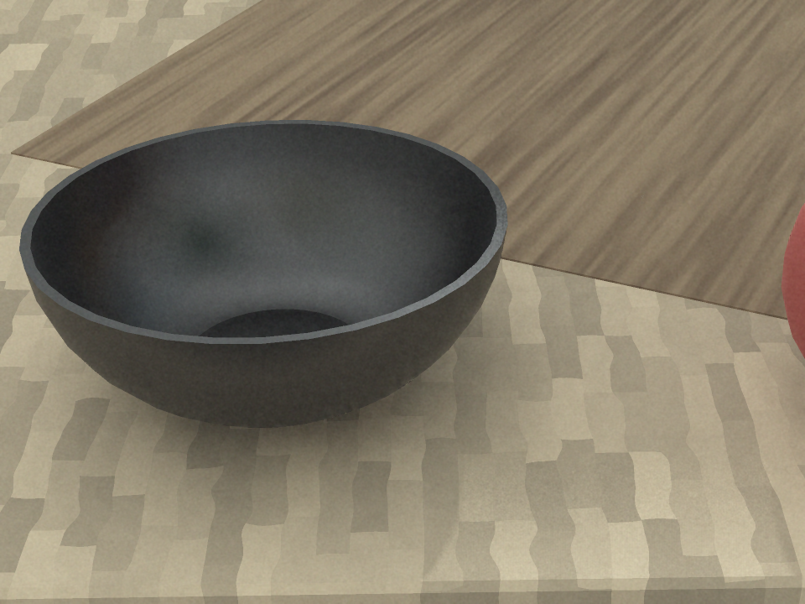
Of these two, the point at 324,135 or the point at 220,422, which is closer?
the point at 220,422

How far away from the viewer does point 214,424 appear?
45.5 centimetres

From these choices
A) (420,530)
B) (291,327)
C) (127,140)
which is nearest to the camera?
(420,530)

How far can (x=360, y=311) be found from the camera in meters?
0.50

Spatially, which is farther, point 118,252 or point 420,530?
point 118,252

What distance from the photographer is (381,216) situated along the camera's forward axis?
0.51 metres

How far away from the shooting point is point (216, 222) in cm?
51.3

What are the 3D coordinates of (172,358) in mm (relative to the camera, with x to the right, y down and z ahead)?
(-57, 14, 404)

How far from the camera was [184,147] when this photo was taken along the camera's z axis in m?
0.51

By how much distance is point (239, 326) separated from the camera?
0.49 meters

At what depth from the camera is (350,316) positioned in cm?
49.6

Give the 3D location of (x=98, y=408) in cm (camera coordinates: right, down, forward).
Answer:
(-8.6, 3.0, 46.4)

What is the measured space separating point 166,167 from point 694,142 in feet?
0.69

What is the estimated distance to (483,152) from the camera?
0.60 meters

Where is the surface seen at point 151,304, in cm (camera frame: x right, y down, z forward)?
(-7.6, 0.1, 49.3)

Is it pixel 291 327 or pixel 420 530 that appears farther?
pixel 291 327

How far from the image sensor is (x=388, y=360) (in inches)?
16.35

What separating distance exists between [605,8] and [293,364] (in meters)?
0.38

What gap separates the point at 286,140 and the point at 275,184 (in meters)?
0.01

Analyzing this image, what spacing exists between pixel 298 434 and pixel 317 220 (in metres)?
0.09

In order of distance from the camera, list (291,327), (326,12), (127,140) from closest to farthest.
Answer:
(291,327) < (127,140) < (326,12)

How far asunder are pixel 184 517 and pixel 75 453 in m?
0.04

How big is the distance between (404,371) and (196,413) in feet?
0.18
